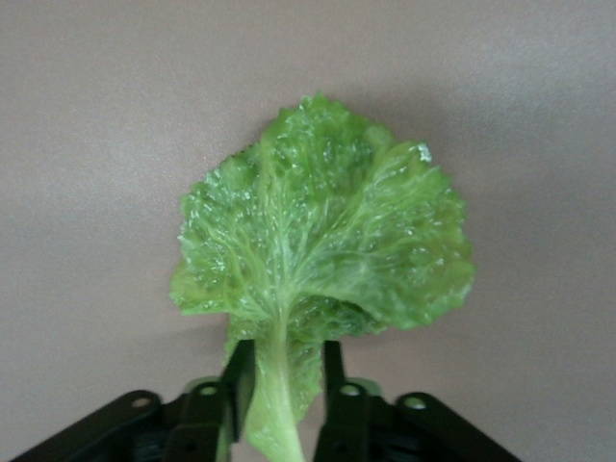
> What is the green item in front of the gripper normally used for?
Eating, such as in salads
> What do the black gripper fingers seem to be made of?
Black plastic or metal
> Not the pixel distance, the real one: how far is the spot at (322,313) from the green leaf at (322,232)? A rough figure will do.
About 4 cm, straight-line.
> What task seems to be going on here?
Picking up a lettuce leaf
